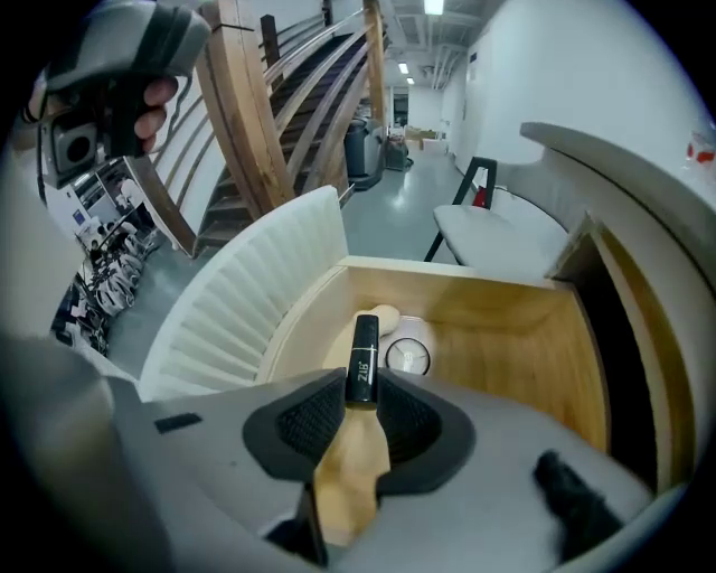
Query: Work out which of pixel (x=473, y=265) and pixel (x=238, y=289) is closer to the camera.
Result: pixel (x=238, y=289)
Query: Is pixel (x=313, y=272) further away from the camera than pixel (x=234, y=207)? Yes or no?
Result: no
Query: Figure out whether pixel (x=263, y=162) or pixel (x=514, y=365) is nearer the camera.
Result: pixel (x=514, y=365)
